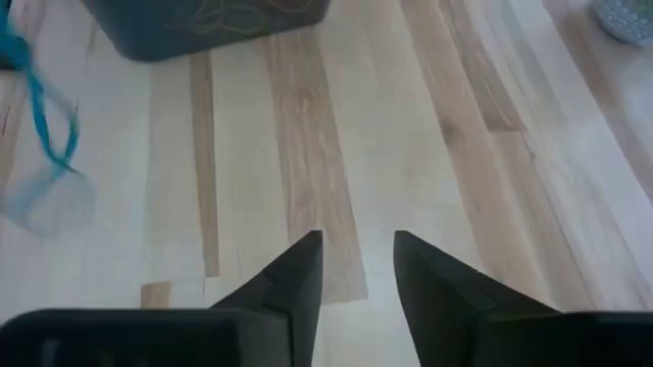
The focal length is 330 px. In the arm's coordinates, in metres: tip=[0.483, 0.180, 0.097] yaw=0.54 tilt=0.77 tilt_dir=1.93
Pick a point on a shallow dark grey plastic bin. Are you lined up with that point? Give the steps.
Shallow dark grey plastic bin: at (157, 30)
Going straight down, the gripper lands at: (315, 281)
Offset right in the picture ~ -0.113 m
Offset up in the picture ~ 0.155 m
Picture right, in the arm's axes = (cos(yaw), sin(yaw)) = (cos(0.54), sin(0.54)) = (0.858, 0.514)
Picture up, in the arm's axes = (-sin(yaw), cos(yaw)) = (-0.514, 0.858)
Move = offset right * picture right + offset up * picture up = -0.113 * (0.858, 0.514) + 0.155 * (-0.514, 0.858) = (-0.177, 0.075) m
Target = tip + move = (0.483, 0.180) + (-0.177, 0.075) = (0.306, 0.255) m
Distance to move = sqrt((-0.177)**2 + 0.075**2) = 0.192 m
Lined up (within 0.02 m)? 0.192 >= 0.02, so no
